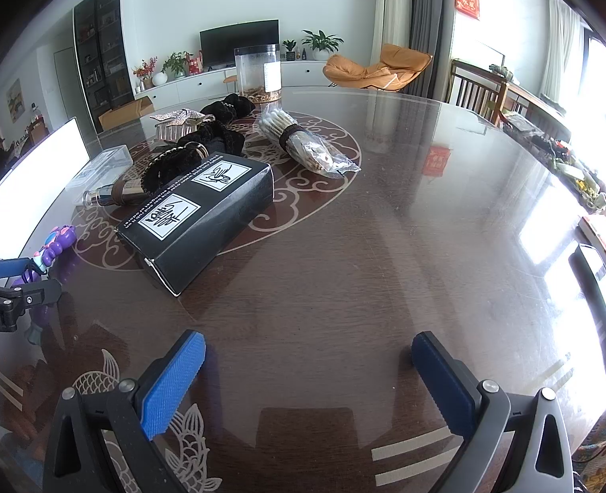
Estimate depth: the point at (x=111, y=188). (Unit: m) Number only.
0.184
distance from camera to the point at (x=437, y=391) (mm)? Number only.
74
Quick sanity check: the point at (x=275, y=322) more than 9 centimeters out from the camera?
yes
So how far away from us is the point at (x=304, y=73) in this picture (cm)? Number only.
223.5
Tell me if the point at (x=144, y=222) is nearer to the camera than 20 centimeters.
yes
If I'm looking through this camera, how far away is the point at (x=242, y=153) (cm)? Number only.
25.3
